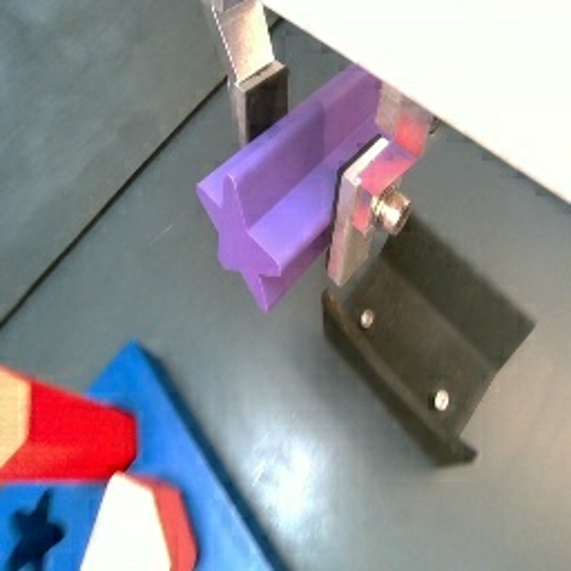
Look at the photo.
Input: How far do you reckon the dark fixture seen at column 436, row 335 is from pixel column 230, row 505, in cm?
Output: I get 19.3 cm.
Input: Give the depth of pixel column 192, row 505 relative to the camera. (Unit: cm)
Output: About 24.1 cm.
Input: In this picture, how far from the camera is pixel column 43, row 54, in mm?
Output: Maybe 338 mm.
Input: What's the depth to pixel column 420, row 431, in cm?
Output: That's 25.2 cm.
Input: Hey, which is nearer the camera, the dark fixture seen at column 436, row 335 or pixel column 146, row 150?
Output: The dark fixture seen at column 436, row 335 is nearer the lens.
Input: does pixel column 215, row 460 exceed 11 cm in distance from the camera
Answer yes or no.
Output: Yes.
